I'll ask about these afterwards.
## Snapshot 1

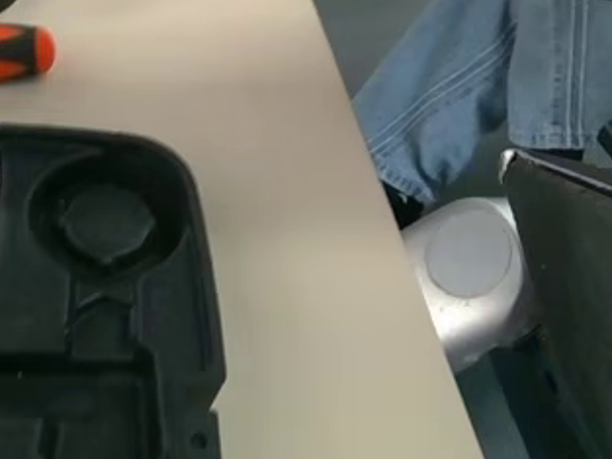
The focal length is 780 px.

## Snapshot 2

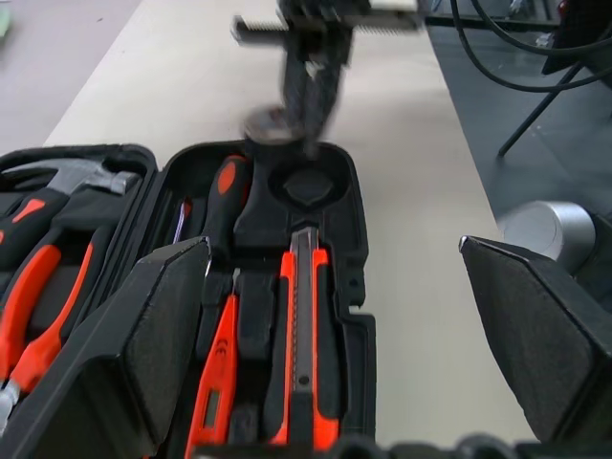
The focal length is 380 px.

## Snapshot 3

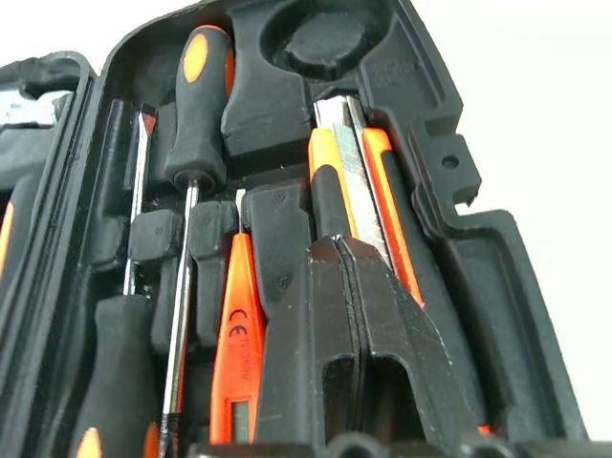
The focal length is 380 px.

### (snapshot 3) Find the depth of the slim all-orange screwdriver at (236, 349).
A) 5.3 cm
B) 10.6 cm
B

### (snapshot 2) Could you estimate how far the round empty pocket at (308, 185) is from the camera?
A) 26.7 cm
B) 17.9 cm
A

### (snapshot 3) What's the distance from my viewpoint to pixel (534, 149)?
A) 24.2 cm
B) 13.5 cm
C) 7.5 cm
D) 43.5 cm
B

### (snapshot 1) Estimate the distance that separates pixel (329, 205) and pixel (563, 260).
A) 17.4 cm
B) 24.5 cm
B

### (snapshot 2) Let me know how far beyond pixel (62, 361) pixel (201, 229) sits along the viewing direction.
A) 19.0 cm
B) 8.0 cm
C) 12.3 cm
A

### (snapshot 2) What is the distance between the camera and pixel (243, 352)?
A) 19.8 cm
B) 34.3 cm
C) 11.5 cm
A

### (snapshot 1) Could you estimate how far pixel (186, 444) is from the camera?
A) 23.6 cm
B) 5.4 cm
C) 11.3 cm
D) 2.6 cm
A

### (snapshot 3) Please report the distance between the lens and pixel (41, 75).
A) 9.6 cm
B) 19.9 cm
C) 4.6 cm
B

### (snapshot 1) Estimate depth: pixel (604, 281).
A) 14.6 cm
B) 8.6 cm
B

